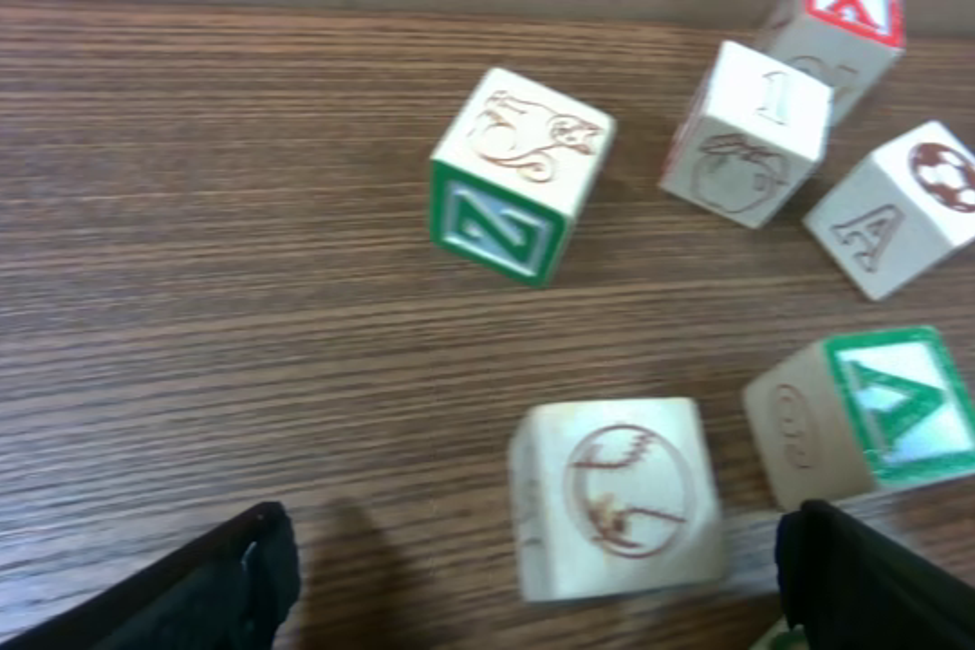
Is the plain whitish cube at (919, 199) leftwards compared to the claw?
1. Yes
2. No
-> 2
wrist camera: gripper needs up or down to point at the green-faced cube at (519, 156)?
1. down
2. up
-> 2
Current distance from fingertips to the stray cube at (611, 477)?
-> 0.6in
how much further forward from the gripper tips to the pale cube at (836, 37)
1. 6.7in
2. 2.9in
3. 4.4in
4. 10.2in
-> 3
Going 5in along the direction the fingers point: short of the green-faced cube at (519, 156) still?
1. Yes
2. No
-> 2
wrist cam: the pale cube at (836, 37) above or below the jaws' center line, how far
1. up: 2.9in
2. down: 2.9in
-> 1
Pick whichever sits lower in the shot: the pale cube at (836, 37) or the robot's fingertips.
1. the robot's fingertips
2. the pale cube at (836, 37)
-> 1
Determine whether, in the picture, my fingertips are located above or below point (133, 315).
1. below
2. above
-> 1
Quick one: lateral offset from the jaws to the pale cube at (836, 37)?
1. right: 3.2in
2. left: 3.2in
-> 1
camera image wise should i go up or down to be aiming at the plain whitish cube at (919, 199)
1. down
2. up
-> 2
